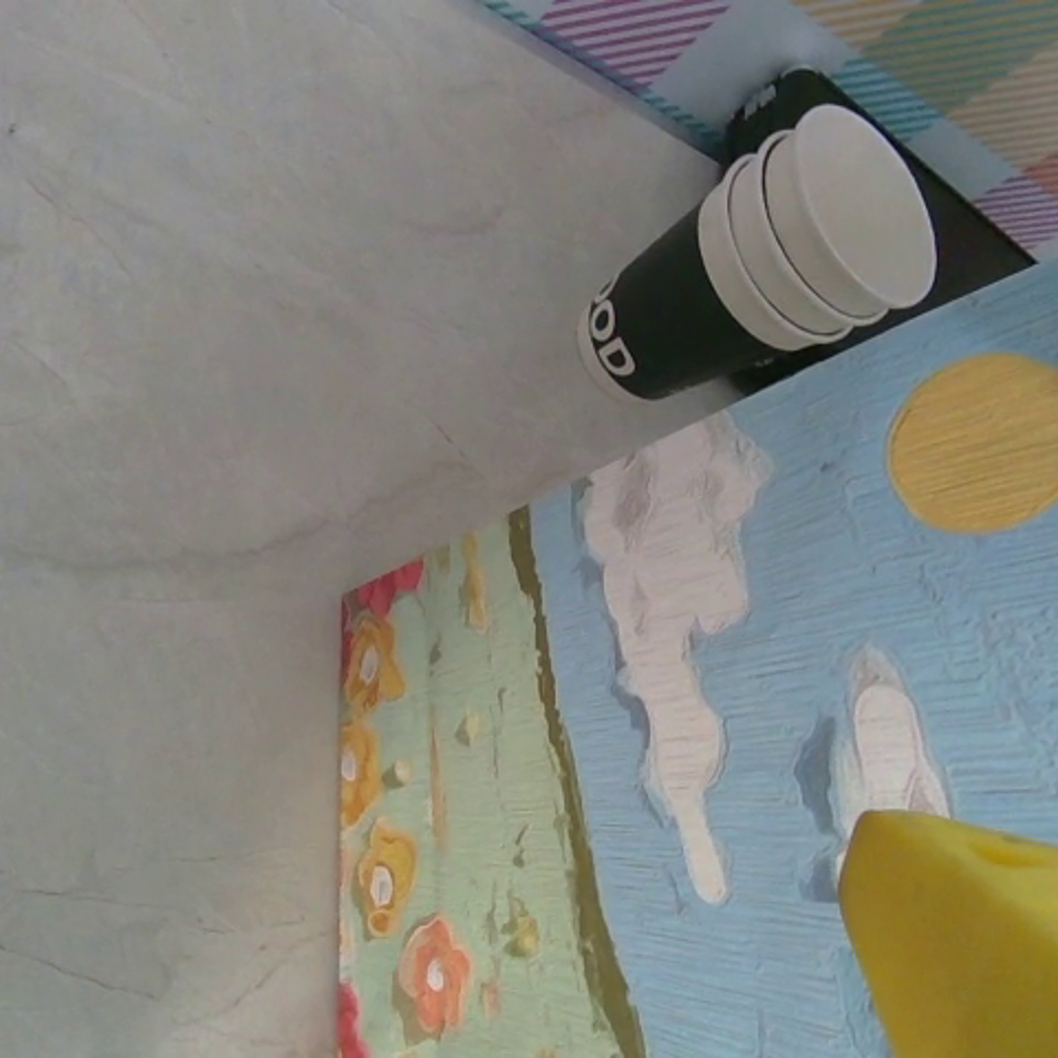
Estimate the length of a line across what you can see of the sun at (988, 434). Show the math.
True span ≈ 3.0 cm
Endpoints: (953, 364), (1030, 518)
Span in the image = √((1030 − 953)² + (518 − 364)²) = 172 px
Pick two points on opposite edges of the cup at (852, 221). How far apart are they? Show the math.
True span ≈ 8.1 cm
Endpoints: (802, 122), (895, 307)
Span in the image = √((895 − 802)² + (307 − 122)²) = 207 px
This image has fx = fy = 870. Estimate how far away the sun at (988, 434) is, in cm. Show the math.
Depth = focal length × true span ÷ span in the image = 870 × 3.0 ÷ 172 = 15.2 cm
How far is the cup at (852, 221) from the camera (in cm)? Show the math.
Depth = focal length × true span ÷ span in the image = 870 × 8.1 ÷ 207 = 34.0 cm
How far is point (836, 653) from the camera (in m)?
0.162
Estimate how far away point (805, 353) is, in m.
0.456
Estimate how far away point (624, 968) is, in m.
0.201
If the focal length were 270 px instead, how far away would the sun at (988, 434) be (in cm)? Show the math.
Depth = focal length × true span ÷ span in the image = 270 × 3.0 ÷ 172 = 4.7 cm
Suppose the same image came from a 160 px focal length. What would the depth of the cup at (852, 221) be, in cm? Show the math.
Depth = focal length × true span ÷ span in the image = 160 × 8.1 ÷ 207 = 6.3 cm
